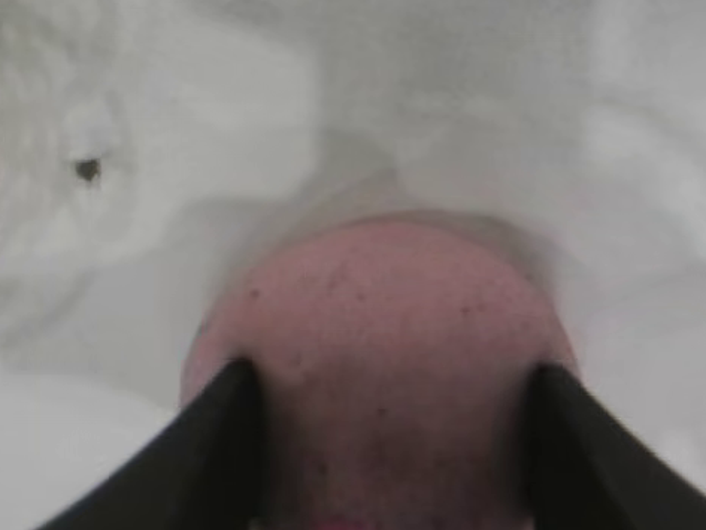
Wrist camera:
The depth of the peach seen at [382, 391] is 0.112 m.
In camera coordinates, the spot at [151, 318] has a depth of 0.143 m.
The depth of the spot at [333, 520] is 0.112 m.
